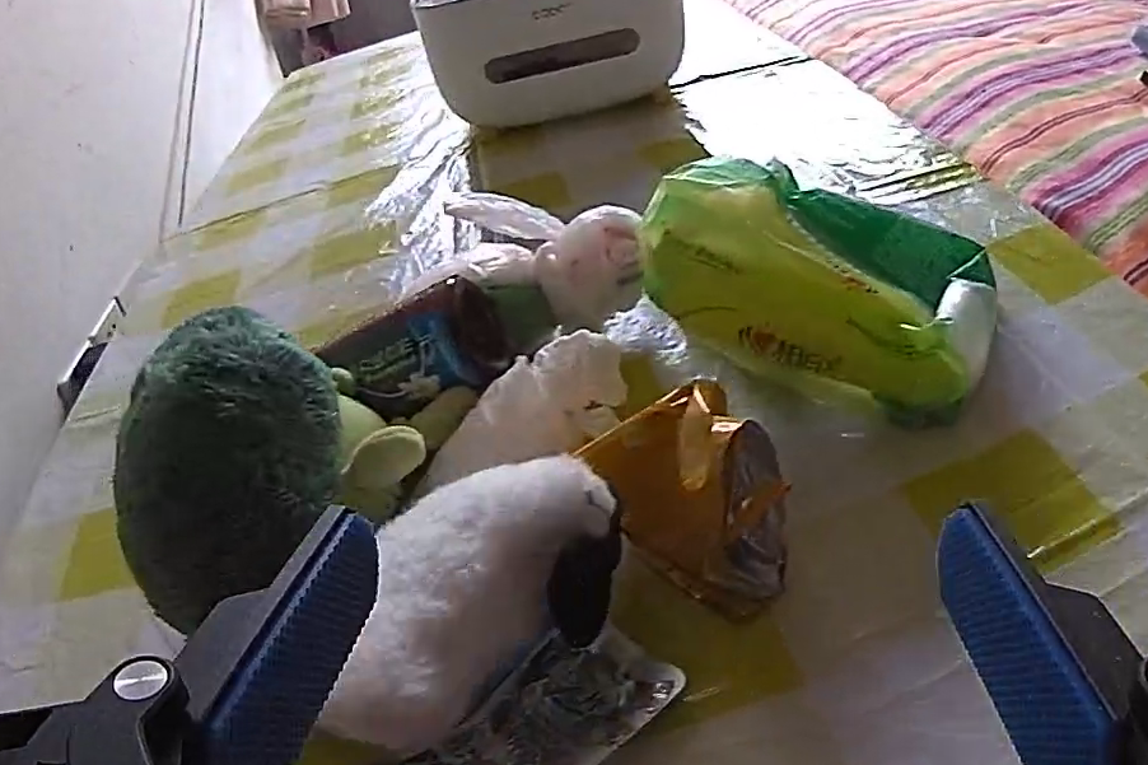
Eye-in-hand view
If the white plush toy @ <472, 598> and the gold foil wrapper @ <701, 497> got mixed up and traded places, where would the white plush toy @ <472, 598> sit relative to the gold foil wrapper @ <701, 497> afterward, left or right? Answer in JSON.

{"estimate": "right"}

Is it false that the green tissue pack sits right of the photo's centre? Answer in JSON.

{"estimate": "no"}

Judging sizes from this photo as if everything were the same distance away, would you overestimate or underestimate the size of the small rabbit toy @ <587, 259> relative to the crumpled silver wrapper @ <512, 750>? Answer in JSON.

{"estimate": "underestimate"}

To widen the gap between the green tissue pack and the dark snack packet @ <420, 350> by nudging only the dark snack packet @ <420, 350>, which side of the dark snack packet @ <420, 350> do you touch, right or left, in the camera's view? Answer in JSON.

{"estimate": "right"}

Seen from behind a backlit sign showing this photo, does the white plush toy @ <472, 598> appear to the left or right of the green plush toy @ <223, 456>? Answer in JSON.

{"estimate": "left"}

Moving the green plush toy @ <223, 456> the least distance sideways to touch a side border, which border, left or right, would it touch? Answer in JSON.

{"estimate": "left"}

